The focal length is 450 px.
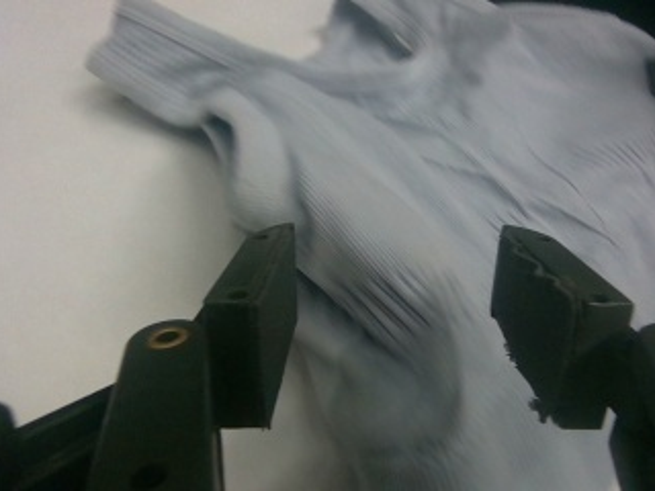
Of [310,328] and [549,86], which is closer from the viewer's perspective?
[310,328]

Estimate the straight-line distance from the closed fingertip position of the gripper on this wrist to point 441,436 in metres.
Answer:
0.051

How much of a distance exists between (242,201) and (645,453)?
0.143 meters

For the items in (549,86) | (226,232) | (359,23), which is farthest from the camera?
(359,23)

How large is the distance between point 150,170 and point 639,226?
25.2 centimetres

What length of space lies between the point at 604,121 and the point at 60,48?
326mm

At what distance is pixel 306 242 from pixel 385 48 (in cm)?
17.9

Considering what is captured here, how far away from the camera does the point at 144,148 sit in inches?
9.05

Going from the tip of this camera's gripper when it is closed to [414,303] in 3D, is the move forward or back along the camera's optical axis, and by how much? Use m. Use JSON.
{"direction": "forward", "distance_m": 0.034}

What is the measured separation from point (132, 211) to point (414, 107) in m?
0.156

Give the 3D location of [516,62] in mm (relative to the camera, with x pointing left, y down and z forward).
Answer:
(-114, -111, 261)

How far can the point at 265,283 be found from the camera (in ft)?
0.262

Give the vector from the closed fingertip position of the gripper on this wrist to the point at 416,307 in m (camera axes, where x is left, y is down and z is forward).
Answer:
(-0.013, 0.013, 0.034)

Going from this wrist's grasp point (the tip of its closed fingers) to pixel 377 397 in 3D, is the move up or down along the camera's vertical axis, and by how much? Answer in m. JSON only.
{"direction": "down", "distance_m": 0.040}

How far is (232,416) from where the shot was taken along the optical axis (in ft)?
0.256

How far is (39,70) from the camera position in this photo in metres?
0.260

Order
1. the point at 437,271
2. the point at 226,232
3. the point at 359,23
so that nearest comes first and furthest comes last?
1. the point at 437,271
2. the point at 226,232
3. the point at 359,23

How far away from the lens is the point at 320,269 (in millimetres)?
163

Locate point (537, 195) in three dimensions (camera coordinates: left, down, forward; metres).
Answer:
(-0.109, -0.026, 0.223)

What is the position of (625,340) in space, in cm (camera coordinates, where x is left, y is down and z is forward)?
(-5.0, 1.6, 7.0)

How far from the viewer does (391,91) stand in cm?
24.9

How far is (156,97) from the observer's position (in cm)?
22.7

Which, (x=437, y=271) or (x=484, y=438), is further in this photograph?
(x=437, y=271)

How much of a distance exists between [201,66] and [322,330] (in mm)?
151

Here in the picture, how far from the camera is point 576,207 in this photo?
222 millimetres

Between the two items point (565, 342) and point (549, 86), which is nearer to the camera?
point (565, 342)

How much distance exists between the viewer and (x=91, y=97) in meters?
0.250
